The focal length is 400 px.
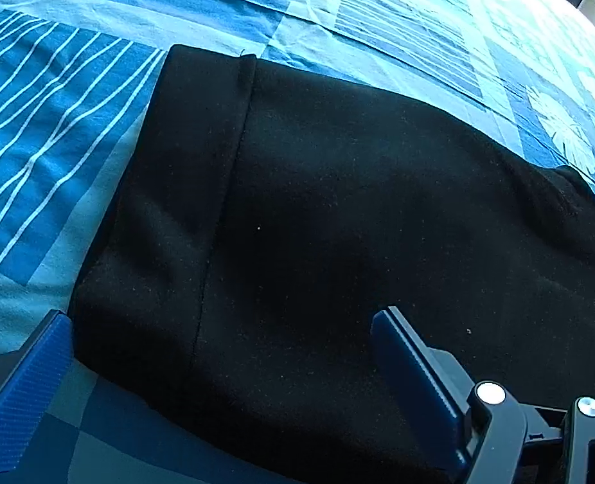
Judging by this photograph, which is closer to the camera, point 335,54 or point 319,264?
point 319,264

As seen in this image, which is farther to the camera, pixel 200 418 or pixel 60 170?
pixel 60 170

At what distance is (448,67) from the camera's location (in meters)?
0.311

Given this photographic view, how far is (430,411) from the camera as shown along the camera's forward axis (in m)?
0.081

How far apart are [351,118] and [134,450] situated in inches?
6.44

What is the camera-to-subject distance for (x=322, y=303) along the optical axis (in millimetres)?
135

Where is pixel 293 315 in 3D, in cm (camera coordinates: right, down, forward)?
(-0.1, 2.4, 13.0)

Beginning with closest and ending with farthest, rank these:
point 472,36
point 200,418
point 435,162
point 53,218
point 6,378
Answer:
point 6,378, point 200,418, point 53,218, point 435,162, point 472,36

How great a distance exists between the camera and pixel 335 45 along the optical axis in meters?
0.264

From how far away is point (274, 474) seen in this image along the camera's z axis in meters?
0.129

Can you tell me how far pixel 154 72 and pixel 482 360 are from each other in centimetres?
21.7

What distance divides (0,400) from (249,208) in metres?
0.101

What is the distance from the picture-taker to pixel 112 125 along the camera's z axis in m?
0.167

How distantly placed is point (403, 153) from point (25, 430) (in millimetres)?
176

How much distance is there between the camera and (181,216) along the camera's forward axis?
13.1 cm

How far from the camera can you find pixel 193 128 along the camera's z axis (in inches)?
5.72

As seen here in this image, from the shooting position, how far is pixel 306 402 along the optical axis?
0.391 ft

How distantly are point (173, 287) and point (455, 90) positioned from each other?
27.7 centimetres

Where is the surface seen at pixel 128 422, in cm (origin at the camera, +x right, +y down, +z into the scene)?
(-5.6, 6.5, 12.0)

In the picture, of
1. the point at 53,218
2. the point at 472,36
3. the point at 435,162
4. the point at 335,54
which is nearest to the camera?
the point at 53,218

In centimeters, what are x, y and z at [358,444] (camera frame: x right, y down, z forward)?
(2.2, 6.6, 11.7)

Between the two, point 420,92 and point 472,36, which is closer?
point 420,92

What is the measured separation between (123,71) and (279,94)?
91 millimetres
